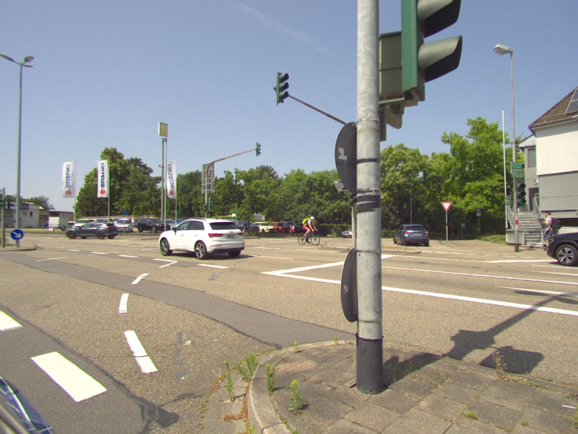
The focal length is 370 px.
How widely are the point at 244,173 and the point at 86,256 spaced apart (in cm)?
2721

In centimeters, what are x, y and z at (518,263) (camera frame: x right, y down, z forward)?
(764, 151, 1180)

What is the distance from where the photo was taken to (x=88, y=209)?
78.2 meters

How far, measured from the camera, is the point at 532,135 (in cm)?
2838

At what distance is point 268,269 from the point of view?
35.7ft

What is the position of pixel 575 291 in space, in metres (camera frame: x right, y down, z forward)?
(5.64, 1.43, 6.95)

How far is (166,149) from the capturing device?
127 feet

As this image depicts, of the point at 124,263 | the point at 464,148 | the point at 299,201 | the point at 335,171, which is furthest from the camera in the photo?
the point at 335,171

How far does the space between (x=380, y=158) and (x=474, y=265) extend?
10.4 m

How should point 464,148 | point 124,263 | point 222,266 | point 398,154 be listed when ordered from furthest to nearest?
point 398,154
point 464,148
point 124,263
point 222,266

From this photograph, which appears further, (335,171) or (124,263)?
(335,171)

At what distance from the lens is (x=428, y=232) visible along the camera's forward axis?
22640 mm

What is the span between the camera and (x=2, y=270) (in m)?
12.1

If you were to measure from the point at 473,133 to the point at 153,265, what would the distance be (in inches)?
1321

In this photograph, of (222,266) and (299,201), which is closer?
(222,266)

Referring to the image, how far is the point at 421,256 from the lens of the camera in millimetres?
15090

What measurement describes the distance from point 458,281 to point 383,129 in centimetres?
685

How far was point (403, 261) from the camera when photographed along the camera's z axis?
13.1 metres

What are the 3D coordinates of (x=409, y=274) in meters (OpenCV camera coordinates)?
(3.33, 1.54, 9.94)

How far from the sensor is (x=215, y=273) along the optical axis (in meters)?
10.3

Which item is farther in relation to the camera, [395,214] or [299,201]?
[395,214]

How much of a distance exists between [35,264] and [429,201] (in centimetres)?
6412

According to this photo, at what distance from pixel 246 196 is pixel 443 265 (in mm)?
30007
